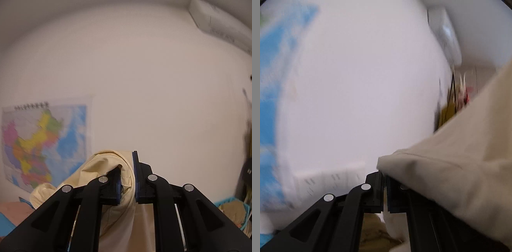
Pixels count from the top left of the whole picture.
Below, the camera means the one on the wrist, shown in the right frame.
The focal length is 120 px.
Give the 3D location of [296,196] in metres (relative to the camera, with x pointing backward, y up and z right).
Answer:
(-0.201, -0.178, -0.230)

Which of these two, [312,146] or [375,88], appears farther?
[375,88]

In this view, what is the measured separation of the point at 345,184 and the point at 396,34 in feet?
2.059

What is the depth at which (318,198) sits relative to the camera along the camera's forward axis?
249mm

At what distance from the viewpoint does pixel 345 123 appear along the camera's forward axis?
0.981 ft

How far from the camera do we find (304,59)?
192mm

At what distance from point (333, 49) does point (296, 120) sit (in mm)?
199

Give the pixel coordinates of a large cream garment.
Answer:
[470,164]

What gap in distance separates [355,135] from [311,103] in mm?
153

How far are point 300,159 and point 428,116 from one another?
677mm

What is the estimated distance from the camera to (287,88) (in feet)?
0.575

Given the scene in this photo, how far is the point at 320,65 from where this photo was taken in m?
0.223

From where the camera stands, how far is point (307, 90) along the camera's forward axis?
0.212 metres

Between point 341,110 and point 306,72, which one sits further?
point 341,110

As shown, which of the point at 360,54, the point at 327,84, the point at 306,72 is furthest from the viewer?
the point at 360,54

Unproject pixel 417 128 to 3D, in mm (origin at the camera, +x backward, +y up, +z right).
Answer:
(-601, -11, 160)

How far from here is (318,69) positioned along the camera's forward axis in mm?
221

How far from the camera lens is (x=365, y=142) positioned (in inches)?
14.09
